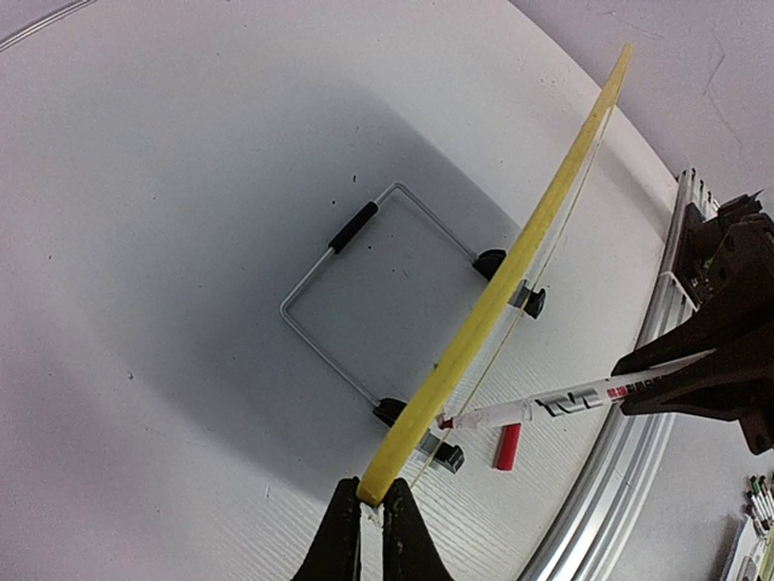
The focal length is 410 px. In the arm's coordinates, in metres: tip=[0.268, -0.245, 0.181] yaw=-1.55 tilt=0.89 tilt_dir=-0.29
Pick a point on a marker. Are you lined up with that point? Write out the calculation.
Marker: at (602, 392)
Spot straight below the gripper: (281, 459)
Offset right in the image ≈ 0.092 m
Offset up in the image ≈ 0.025 m
Image right, in the arm's axes = (cos(yaw), sin(yaw)) = (cos(-1.55), sin(-1.55)) = (0.021, -1.000)
Image up, in the arm's axes = (-sin(yaw), cos(yaw)) = (1.000, 0.021)
Move = offset right · image right + offset up · image up = 0.092 · (0.021, -1.000) + 0.025 · (1.000, 0.021) = (0.027, -0.091) m
New position = tip + move = (0.268, -0.245) + (0.027, -0.091) = (0.295, -0.336) m
Distance to move = √(0.027² + (-0.091)²) = 0.095 m
Lined up (within 0.02 m)? 0.095 ≥ 0.02, so no
